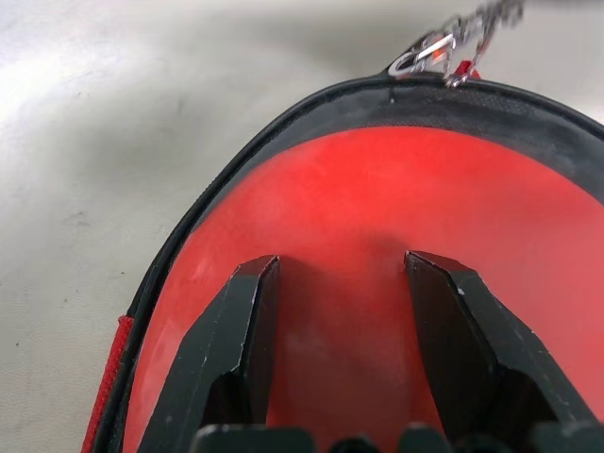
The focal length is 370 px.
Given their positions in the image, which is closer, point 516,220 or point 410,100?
point 516,220

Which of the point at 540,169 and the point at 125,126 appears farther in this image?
the point at 125,126

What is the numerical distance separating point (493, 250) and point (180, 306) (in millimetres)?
92

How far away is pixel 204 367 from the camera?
6.2cm

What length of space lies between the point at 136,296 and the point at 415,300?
8.4 cm

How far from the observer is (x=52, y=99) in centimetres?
17.7

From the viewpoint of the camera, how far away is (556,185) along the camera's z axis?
122 millimetres

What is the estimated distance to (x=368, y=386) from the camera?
0.302ft

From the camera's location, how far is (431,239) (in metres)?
0.111

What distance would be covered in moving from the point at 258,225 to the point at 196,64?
0.108 meters

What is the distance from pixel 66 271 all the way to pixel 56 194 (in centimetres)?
3.7

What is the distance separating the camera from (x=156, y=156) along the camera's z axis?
0.515 ft

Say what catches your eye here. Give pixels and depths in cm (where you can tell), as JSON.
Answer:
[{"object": "small metal chain", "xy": [428, 57]}, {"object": "red panel", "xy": [377, 190], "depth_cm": 12.0}]

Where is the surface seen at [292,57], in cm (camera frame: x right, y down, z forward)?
(-0.2, -8.0, 17.6)

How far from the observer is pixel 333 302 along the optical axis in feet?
0.336

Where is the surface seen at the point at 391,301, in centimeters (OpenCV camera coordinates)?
(2.6, 2.1, 10.2)

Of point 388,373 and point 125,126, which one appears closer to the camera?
point 388,373

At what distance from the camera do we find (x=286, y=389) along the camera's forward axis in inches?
3.71
